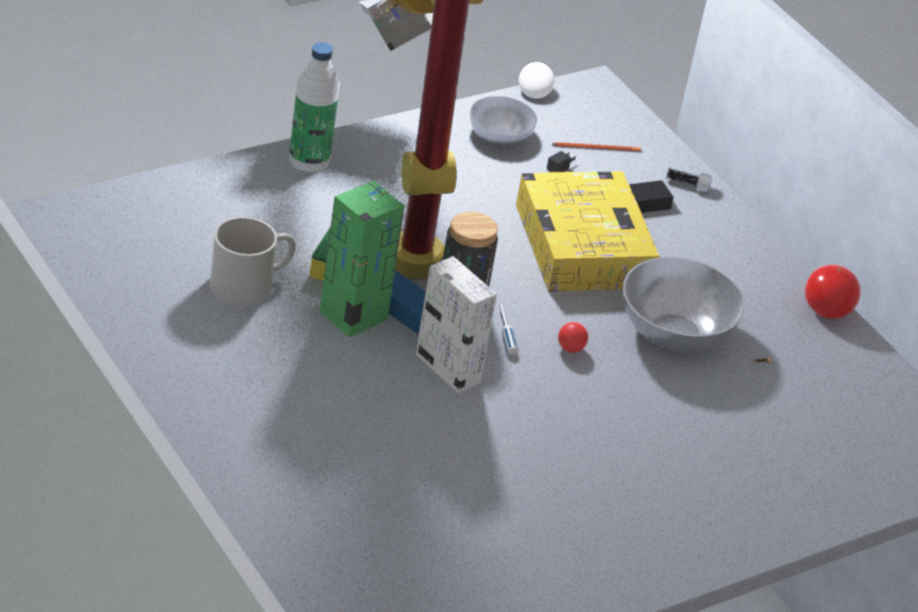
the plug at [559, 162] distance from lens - 3.67 meters
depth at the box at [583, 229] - 3.49 meters
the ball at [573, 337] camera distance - 3.34 meters
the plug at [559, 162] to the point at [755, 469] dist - 0.67 meters
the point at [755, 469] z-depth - 3.23 meters
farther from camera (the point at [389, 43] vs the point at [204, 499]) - the point at [389, 43]
